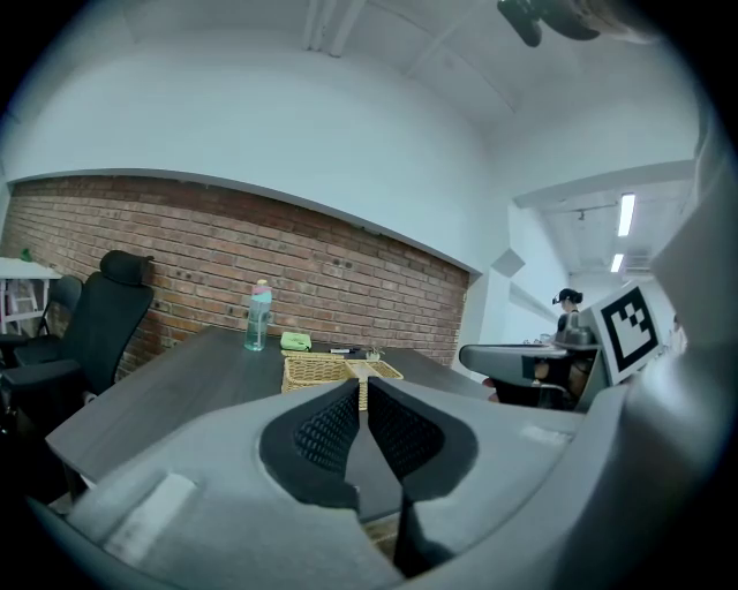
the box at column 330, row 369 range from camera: 48 centimeters.
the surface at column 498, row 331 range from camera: 135 centimeters.
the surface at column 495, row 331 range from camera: 132 centimeters.
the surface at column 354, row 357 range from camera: 79 centimeters.
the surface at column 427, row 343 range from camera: 124 centimeters.
